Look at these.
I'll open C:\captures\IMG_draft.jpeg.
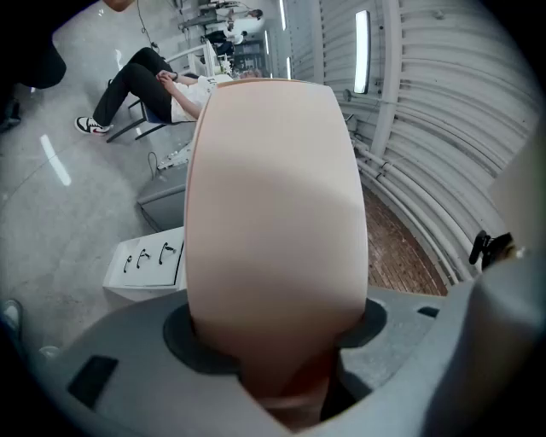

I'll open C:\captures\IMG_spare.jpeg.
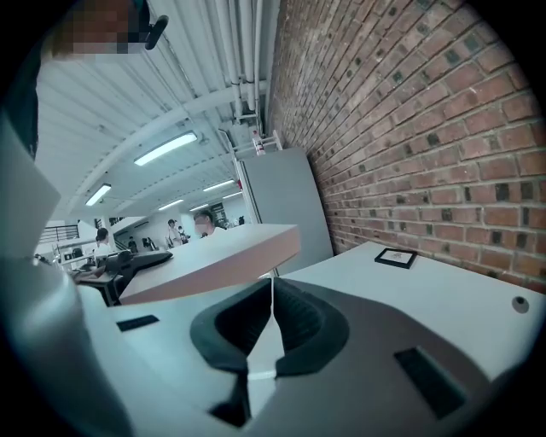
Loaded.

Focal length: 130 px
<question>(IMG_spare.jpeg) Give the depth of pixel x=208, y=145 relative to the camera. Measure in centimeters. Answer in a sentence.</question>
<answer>It's 253.2 cm away.</answer>
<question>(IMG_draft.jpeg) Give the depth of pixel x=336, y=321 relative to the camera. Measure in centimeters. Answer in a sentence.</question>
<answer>That's 5.1 cm.</answer>
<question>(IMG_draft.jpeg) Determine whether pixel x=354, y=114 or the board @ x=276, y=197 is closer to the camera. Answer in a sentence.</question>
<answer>The board @ x=276, y=197 is the nearer one.</answer>
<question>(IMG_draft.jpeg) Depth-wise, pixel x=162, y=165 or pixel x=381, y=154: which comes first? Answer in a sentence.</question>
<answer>Pixel x=162, y=165 is in front.</answer>
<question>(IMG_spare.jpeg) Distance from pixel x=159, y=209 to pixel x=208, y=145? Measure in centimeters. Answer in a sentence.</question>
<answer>My estimate is 272.2 cm.</answer>
